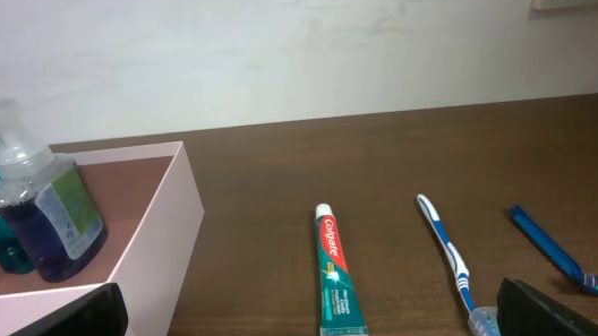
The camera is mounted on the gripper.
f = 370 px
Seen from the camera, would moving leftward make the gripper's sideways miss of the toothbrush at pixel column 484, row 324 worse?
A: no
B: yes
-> B
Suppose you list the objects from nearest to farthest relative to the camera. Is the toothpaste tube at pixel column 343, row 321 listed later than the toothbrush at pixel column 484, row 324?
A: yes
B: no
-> A
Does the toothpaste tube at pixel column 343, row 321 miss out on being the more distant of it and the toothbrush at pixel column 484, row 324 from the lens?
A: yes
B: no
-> B
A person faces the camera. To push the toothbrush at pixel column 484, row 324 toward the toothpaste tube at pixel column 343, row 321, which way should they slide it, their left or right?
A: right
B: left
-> A
